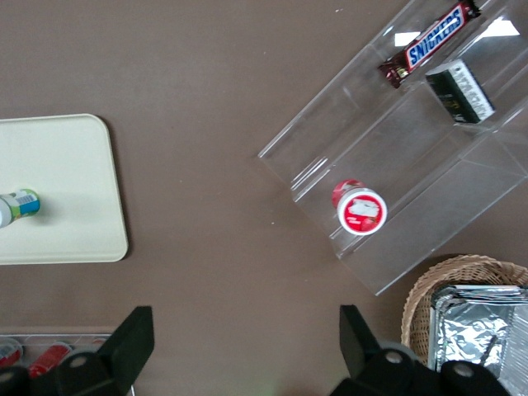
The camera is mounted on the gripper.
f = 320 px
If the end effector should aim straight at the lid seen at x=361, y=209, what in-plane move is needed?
Right: 116 millimeters and up: 13 millimeters
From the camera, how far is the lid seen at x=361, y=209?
Roughly 364 millimeters
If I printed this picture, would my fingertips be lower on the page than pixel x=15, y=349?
No
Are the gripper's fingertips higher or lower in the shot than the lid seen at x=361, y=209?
Lower
